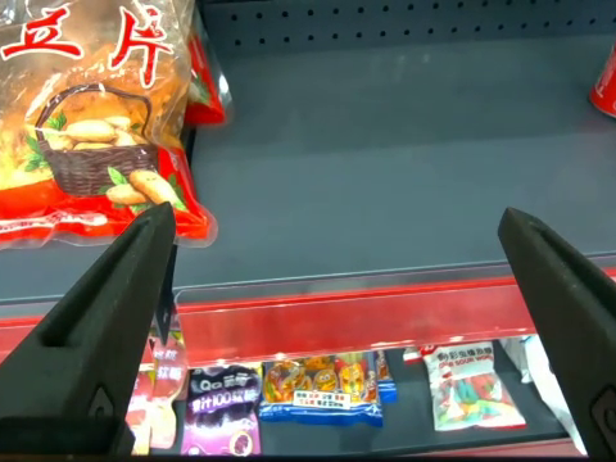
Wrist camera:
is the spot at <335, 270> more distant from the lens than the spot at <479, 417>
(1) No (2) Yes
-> 1
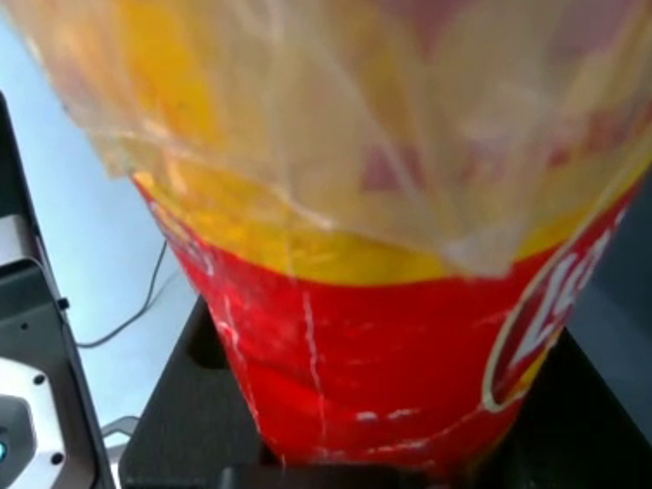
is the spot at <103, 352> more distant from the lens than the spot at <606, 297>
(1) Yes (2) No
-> 1
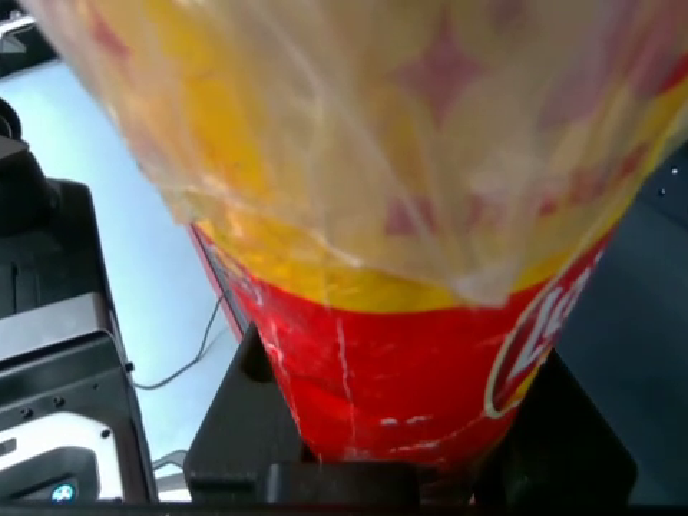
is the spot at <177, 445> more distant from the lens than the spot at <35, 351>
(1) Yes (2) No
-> 1
